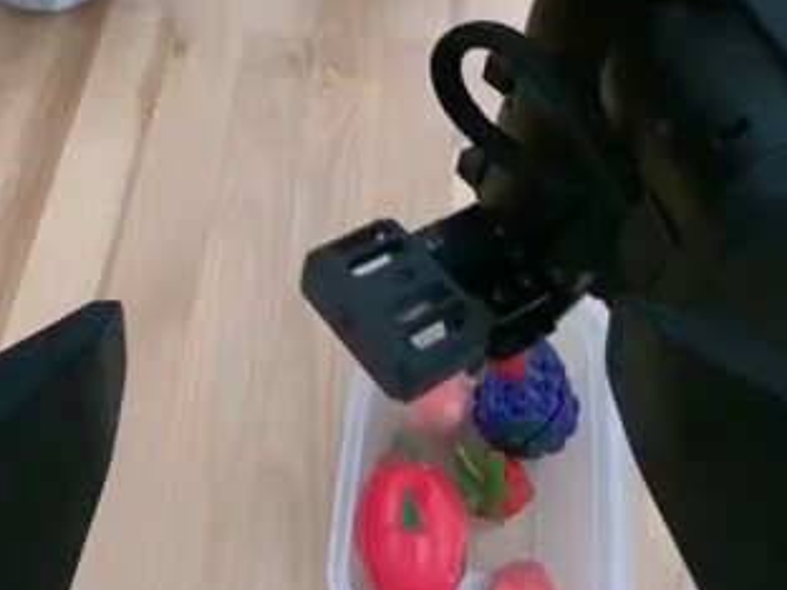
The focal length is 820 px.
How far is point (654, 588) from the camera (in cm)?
37.6
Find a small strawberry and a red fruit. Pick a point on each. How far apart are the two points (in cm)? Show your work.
Small strawberry: pixel (493, 477), depth ≈ 36.5 cm
Red fruit: pixel (409, 518), depth ≈ 33.7 cm
Offset across the image ≈ 4.2 cm
Depth offset = 36.5 − 33.7 = 2.8 cm
Distance = √(offset across the image² + depth offset²) = √(4.2² + 2.8²) = 5.0 cm
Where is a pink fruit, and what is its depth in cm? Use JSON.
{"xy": [520, 583], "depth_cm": 35.3}
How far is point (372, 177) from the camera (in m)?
0.49
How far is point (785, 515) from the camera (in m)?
0.07
